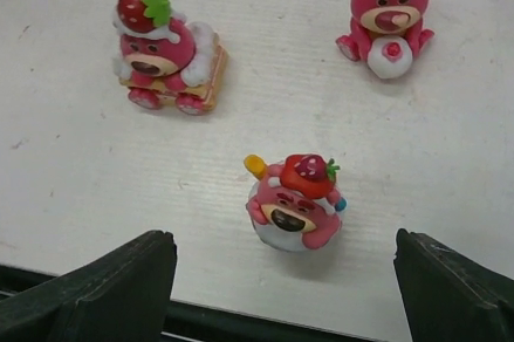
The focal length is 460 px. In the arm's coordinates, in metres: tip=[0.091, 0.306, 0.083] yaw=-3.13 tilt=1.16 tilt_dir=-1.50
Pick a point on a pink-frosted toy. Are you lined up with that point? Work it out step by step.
Pink-frosted toy: pixel (386, 39)
Where the gripper would land if lowered vertically: (292, 238)
Error right in the image ≈ 0.044 m
Error up in the image ≈ 0.101 m
Image right, in the arm's axes = (cos(yaw), sin(yaw)) = (cos(-3.13), sin(-3.13)) = (-1.000, -0.012)
Image up, in the arm's axes = (-sin(yaw), cos(yaw)) = (0.012, -1.000)
Move = error right × image right + error up × image up = 0.044 × (-1.000, -0.012) + 0.101 × (0.012, -1.000) = (-0.043, -0.102) m
Target = tip + move = (0.091, 0.306) + (-0.043, -0.102) = (0.048, 0.204) m
Distance to move = √((-0.043)² + (-0.102)²) = 0.111 m
Lined up (within 0.02 m)? 0.111 ≥ 0.02, so no
